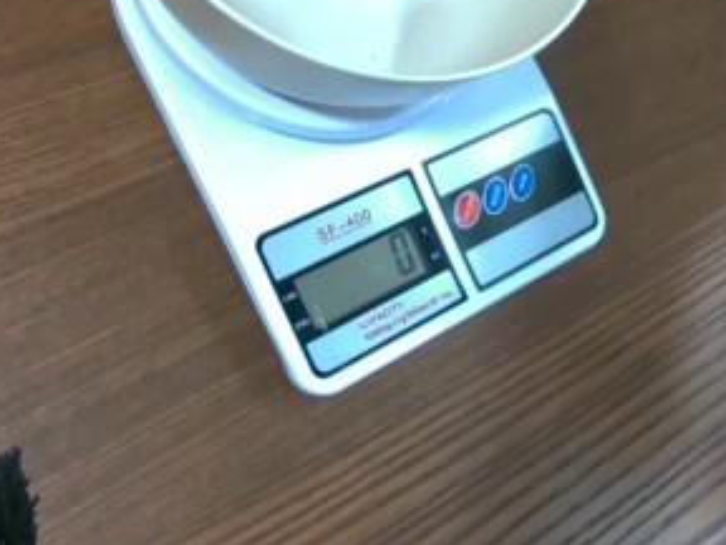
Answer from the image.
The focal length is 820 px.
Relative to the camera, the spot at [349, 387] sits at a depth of 31.0 cm.
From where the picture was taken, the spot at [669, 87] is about 38.8 cm away.
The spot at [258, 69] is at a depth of 24.3 cm.
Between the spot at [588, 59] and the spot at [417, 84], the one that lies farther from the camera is the spot at [588, 59].
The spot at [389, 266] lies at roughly 30.5 cm from the camera.
